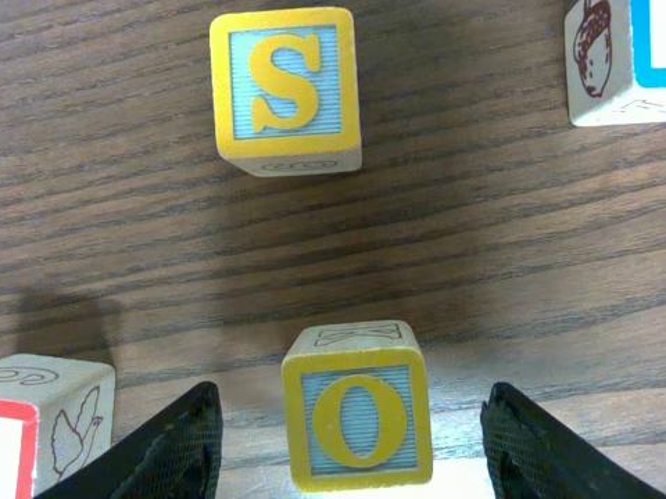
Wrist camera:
[request] the depth at the point at (390,207) in millimetres?
[reply] 121
[request] From where this photo was taken, how far away is the point at (215,333) in millimetres?
[reply] 126
[request] Camera distance of the point at (404,323) in millimetres?
[reply] 119
[request] How far away from the viewer does the point at (394,239) sit in millimetres?
[reply] 121
[request] How far is the point at (466,139) away from the point at (215,333) in millimetres?
[reply] 86
[request] Looking at this photo, what's the depth of the point at (15,301) in millimetres?
[reply] 130
[request] Distance of the point at (165,251) from the lens in millimetres?
[reply] 126
